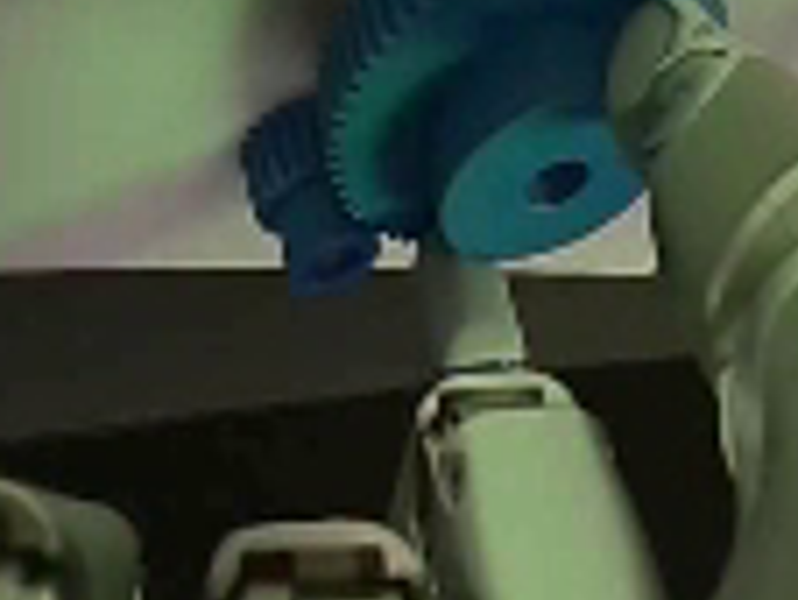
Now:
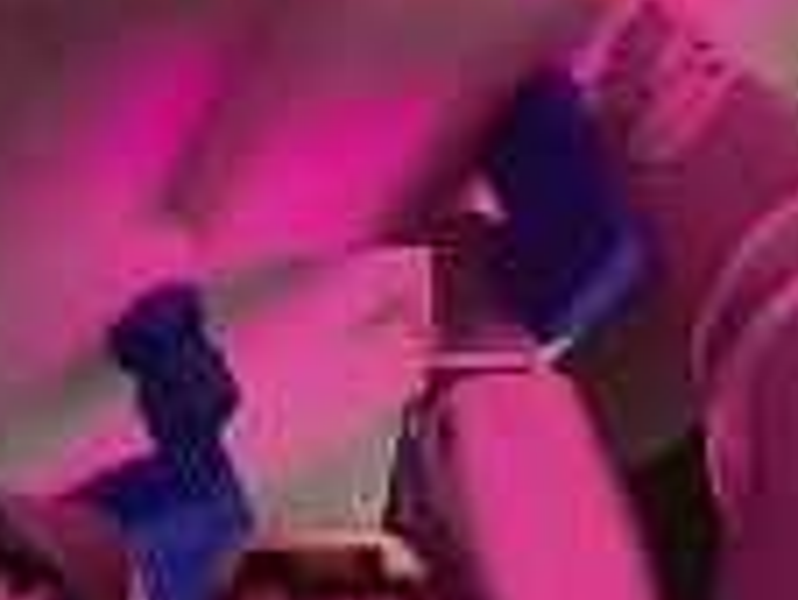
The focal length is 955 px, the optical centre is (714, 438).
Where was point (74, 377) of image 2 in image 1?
out of view
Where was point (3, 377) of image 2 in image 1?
out of view
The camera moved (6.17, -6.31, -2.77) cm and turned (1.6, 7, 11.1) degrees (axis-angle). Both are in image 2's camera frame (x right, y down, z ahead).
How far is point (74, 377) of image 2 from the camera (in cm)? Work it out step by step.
Match in image 1: out of view, so can't triangulate
Depth by eye ~ 11.8 cm
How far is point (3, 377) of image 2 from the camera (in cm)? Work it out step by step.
Match in image 1: out of view, so can't triangulate
Depth by eye ~ 10.5 cm
